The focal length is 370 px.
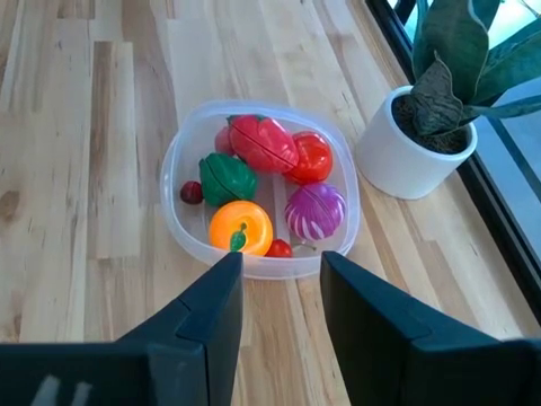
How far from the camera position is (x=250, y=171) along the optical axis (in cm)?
32.5

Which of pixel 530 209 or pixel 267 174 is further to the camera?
pixel 530 209

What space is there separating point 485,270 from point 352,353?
0.364 meters

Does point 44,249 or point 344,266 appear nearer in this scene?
point 344,266

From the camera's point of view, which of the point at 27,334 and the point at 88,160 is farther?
the point at 88,160

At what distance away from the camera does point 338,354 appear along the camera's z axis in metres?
0.091

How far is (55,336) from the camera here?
0.263m

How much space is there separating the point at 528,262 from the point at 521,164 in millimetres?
2083

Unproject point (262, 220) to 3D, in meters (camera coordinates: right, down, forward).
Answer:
(-0.007, 0.014, 0.291)

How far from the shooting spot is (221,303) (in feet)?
0.235

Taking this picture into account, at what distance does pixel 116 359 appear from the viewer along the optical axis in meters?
0.034

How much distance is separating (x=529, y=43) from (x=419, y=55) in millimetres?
81

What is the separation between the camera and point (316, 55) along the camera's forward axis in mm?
503

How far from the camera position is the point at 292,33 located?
1.694 ft

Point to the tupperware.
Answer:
(260, 185)

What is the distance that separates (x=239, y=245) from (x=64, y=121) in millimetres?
230

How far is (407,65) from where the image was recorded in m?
0.523

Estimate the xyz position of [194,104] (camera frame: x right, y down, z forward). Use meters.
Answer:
(-0.086, -0.110, 0.408)
